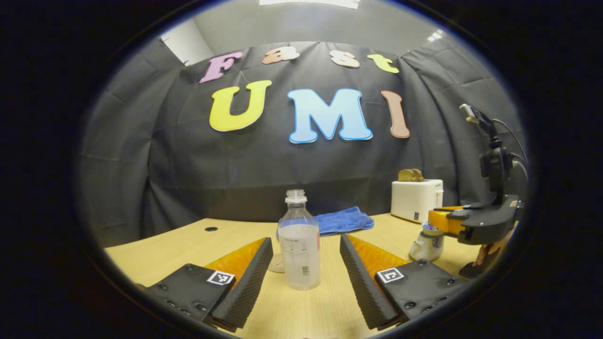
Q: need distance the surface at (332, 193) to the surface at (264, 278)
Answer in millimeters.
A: 488mm
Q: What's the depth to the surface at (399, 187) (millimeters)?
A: 538mm
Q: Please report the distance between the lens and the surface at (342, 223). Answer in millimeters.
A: 529mm
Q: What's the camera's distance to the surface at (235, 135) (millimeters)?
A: 666mm
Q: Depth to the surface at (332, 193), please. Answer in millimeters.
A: 653mm
